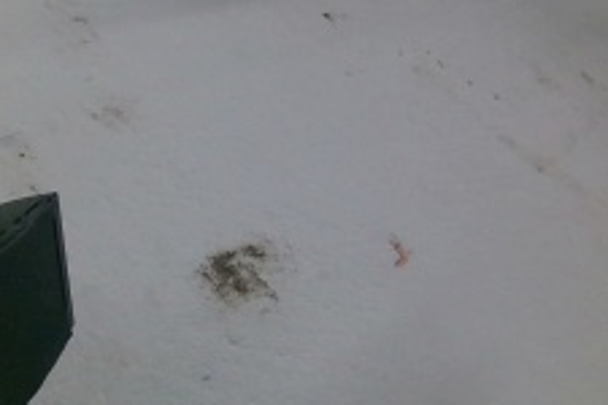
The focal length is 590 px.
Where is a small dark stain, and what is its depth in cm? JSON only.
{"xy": [236, 271], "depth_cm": 17.3}
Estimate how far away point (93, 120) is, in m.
0.197
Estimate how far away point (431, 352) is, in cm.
17.3
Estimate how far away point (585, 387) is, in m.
0.179
